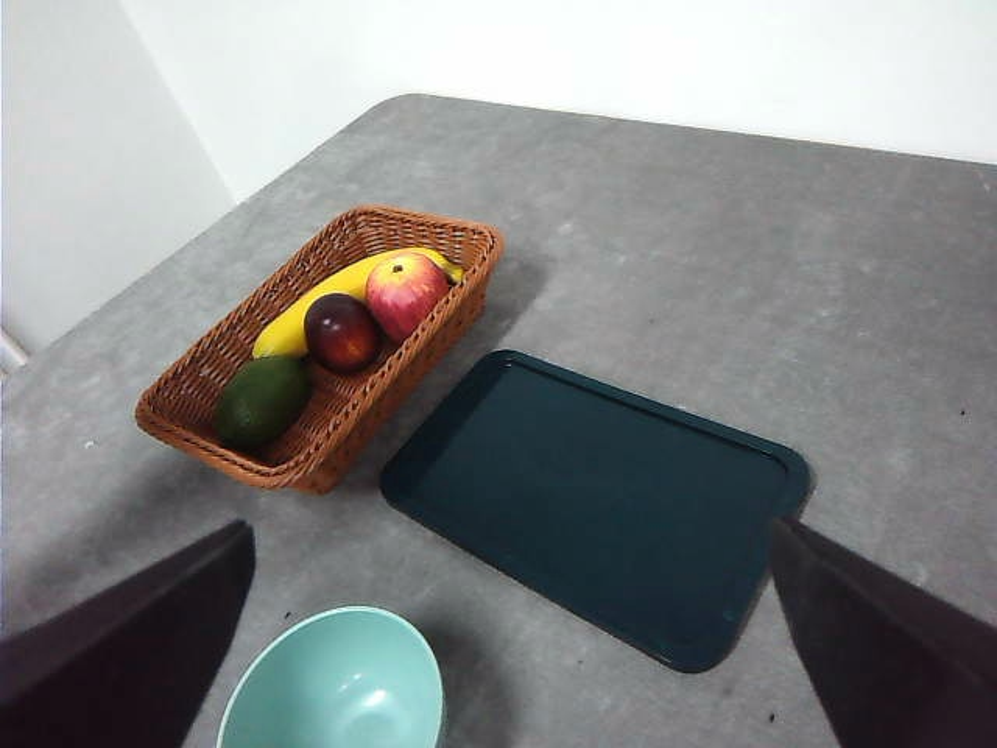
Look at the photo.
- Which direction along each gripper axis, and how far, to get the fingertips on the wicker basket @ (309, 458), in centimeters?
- 13.8 cm left, then 15.7 cm down, then 32.3 cm forward
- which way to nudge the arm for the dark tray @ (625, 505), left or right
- right
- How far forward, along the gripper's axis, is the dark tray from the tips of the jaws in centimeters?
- roughly 30.1 cm
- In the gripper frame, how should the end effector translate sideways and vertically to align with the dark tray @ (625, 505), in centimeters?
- 7.6 cm right, then 18.1 cm down
